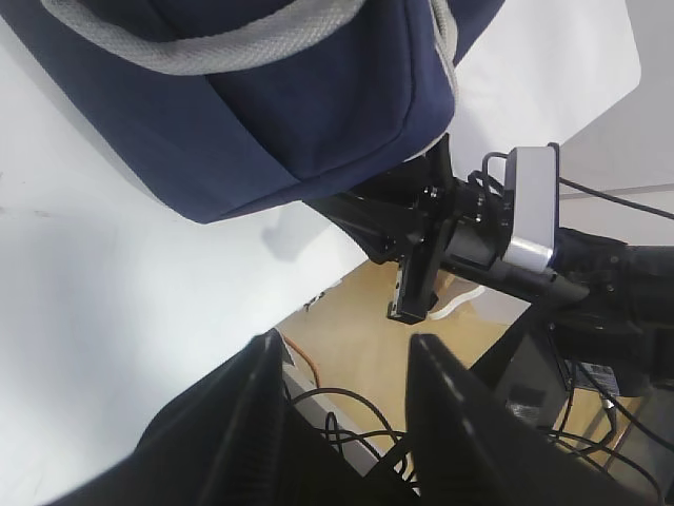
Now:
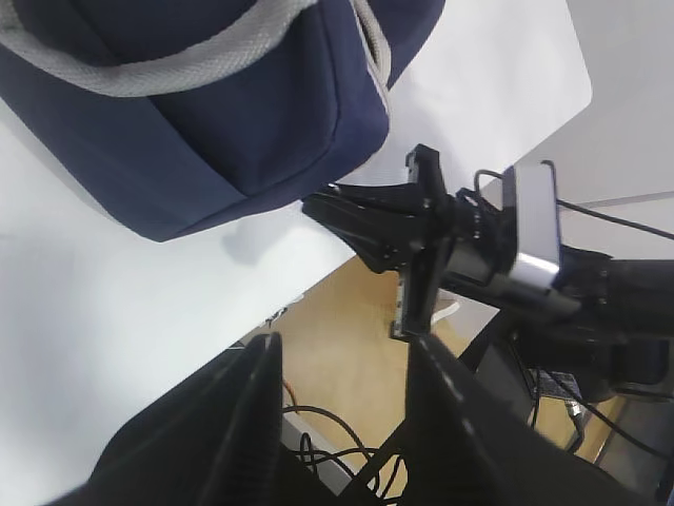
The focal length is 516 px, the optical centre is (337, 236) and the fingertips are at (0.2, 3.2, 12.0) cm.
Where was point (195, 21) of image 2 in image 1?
out of view
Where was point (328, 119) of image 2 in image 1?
[401, 102]
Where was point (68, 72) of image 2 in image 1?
[123, 47]
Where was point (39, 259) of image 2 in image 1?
[82, 238]
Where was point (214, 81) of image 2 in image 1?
[278, 59]
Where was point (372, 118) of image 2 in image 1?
[441, 100]
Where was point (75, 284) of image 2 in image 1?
[117, 264]
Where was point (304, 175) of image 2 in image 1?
[368, 160]
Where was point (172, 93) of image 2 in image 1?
[231, 71]
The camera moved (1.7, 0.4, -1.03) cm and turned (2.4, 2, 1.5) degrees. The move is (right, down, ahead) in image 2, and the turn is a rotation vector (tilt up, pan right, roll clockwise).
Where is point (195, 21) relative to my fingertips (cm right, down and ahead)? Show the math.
Match in image 1: out of view, so can't triangulate
Estimated depth ≈ 19.1 cm
Right of the camera ≈ -5.2 cm
Down from the camera ≈ -7.8 cm
From the fingertips = (right, down, depth) - fingertips = (-5.2, -7.8, 19.1) - (0.2, 3.2, 12.0) = (-5.4, -11.0, 7.1) cm
Would the fingertips close on that exact spot? no
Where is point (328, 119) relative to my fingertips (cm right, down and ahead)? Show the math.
Match in image 1: (401, 102)
Lens distortion: small
Corrected for the turn = (401, 102) rotated by (-2.4, -2, -1.5) degrees = (379, 124)
Shift in x = 379 - 328 = 51 px
Pixels from centre = 379 - 337 = 42 px
Depth = (focal length · move right - pixels from centre · move ahead) / shift = (516 · 1.7 - 42 · (-1.03)) / 51 = (877.2 - (-43.26)) / 51 = 920.46 / 51 = 18.0 cm
Right of the camera = (x - centre x) · depth / focal length = (328 - 337) · 18.0 / 516 = -0.3 cm
Down from the camera = (y - centre y) · depth / focal length = (119 - 236) · 18.0 / 516 = -4.1 cm
From the fingertips = (right, down, depth) - fingertips = (-0.3, -4.1, 18.0) - (0.2, 3.2, 12.0) = (-0.5, -7.3, 6.0) cm
Would the fingertips close on that exact spot? no
